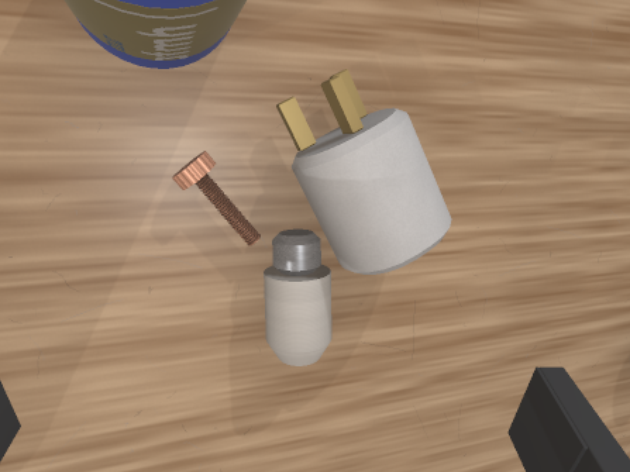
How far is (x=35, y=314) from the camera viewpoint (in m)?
0.139

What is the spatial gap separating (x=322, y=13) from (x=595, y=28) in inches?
5.23

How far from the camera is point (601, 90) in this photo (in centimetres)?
20.3

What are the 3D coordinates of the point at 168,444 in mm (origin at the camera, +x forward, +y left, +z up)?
(164, 55, -77)

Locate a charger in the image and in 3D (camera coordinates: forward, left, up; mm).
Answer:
[367, 182], at (129, -15, 16)

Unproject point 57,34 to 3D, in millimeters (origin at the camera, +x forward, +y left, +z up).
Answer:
(124, 81, 63)

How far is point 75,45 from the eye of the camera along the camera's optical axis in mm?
127

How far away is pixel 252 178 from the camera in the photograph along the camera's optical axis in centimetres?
15.5

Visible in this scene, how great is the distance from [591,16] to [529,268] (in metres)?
0.118

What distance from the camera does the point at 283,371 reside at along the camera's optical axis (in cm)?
17.5

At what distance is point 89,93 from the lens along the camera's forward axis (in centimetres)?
13.1

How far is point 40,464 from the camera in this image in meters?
0.150

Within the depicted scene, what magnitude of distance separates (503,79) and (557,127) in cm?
3.7

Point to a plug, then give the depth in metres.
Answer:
(298, 299), 0.145 metres

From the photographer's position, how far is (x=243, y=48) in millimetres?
144

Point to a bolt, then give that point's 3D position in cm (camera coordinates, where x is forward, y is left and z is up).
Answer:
(214, 195), at (14.2, 3.4, 1.4)

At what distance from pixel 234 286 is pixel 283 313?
25 mm
